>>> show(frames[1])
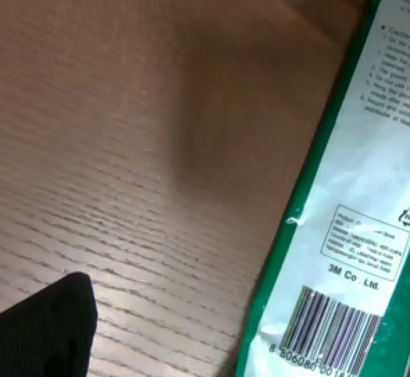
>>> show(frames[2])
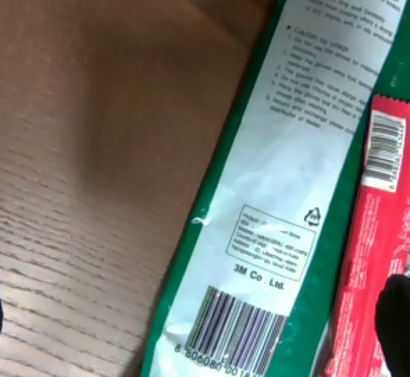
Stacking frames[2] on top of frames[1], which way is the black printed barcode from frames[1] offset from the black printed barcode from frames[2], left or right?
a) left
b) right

b

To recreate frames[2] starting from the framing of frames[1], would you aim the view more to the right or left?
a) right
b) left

a

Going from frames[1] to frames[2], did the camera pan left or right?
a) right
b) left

a

